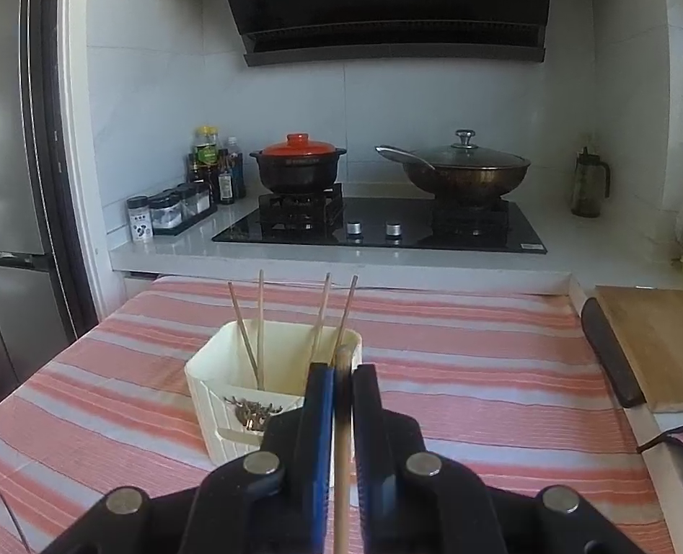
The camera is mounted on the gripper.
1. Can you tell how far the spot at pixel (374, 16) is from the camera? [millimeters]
Around 1044 mm
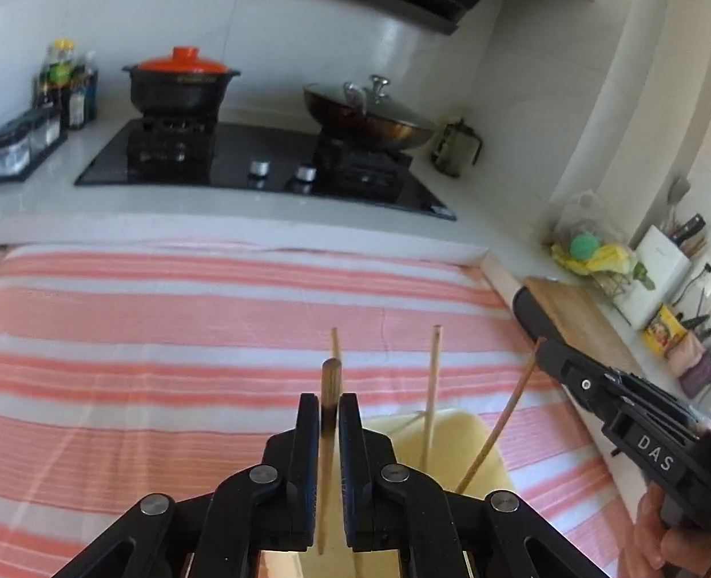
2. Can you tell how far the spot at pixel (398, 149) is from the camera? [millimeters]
Around 746 mm
